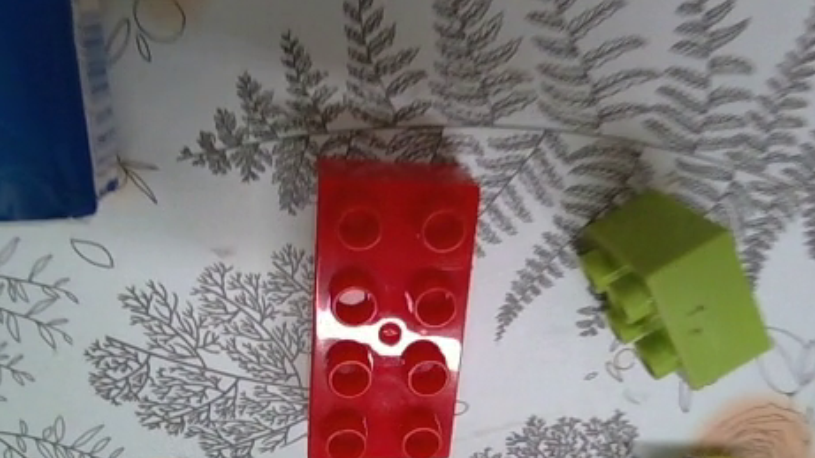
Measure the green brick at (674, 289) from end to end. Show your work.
True size: about 4.3 cm
Edges: (634, 200), (715, 378)
Size in pixels = sqrt((715 - 634)^2 + (378 - 200)^2) = 196 px
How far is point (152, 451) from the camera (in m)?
0.162
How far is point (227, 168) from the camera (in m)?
0.144
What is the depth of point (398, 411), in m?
0.147
